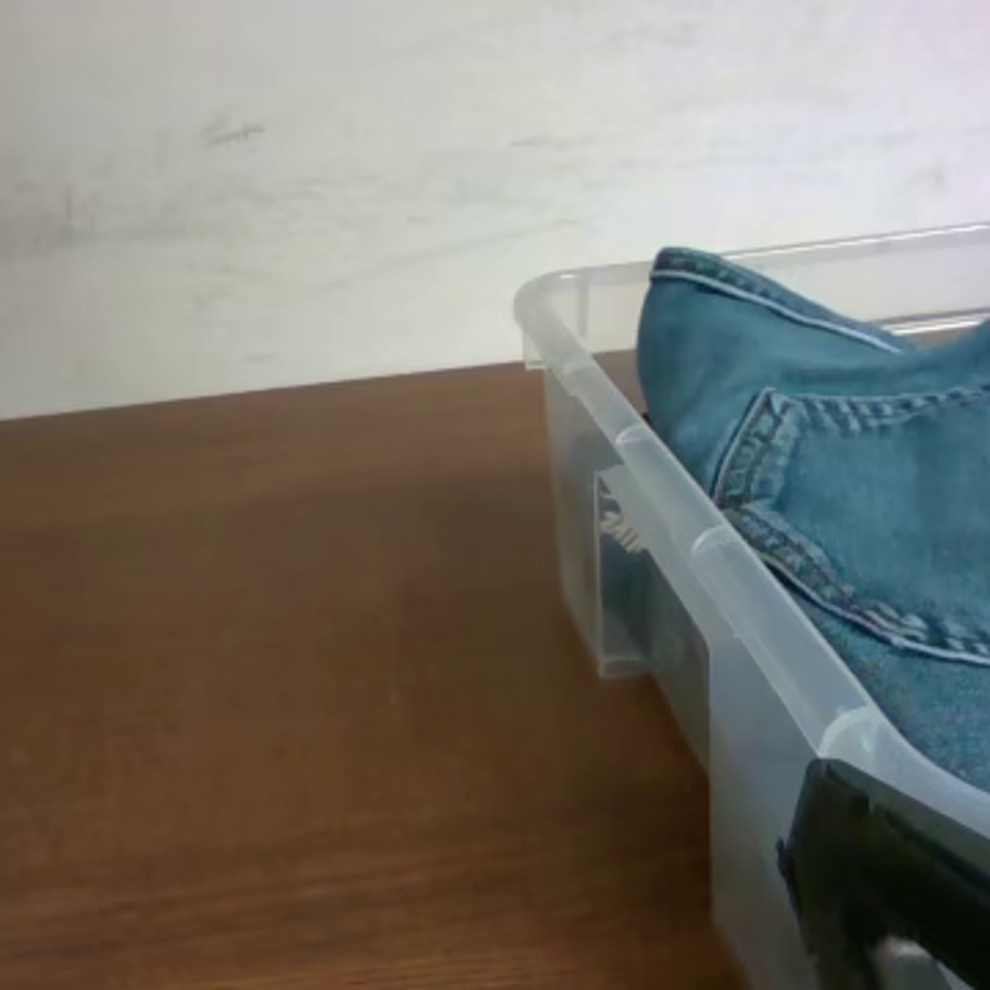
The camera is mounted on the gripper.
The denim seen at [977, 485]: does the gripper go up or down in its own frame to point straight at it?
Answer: Down.
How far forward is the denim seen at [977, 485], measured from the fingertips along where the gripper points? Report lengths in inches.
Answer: 6.5in.
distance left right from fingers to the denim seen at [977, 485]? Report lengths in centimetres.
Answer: 18.0cm to the right.
